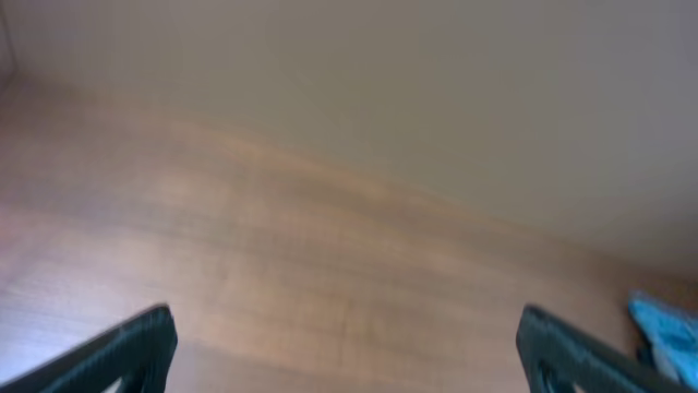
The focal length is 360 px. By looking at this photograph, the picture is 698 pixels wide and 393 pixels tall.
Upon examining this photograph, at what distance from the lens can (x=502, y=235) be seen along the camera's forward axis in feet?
2.32

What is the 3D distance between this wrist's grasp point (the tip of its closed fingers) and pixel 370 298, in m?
0.42

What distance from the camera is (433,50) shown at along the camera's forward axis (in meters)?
0.52

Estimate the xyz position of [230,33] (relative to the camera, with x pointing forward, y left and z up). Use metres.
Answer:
(0.530, 0.180, 0.247)

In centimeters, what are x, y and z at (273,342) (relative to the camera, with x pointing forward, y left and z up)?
(41.2, 9.0, -16.9)

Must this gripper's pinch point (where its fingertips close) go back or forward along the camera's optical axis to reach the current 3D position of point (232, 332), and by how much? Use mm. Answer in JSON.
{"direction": "forward", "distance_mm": 309}

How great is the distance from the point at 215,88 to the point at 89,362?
1.953 ft

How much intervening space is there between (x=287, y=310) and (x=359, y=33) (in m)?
0.40

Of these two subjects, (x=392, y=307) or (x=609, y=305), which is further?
(x=609, y=305)

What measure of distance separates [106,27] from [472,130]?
0.61m

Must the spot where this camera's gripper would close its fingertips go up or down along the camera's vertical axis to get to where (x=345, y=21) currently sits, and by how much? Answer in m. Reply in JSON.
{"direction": "up", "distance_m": 0.286}

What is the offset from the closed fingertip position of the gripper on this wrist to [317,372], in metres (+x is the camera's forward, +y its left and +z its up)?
(0.307, 0.036, -0.166)

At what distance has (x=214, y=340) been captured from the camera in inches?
15.43

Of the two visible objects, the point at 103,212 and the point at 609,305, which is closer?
the point at 103,212

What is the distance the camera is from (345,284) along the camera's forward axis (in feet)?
1.65

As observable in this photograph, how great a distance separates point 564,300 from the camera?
2.056ft

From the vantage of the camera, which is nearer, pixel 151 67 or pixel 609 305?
pixel 151 67

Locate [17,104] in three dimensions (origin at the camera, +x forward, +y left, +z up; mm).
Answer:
(552, 523, 147)

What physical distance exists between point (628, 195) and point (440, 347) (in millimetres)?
482

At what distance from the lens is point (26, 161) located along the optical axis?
1.583 feet

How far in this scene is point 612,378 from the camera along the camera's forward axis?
6.2 centimetres

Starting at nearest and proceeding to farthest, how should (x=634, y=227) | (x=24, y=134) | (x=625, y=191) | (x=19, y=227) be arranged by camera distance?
(x=19, y=227)
(x=24, y=134)
(x=625, y=191)
(x=634, y=227)

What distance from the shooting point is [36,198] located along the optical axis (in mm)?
447

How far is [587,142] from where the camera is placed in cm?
59.2

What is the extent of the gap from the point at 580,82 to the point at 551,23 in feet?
0.35

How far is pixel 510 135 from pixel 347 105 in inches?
11.08

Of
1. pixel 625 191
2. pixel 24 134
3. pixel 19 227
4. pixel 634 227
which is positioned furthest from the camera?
pixel 634 227
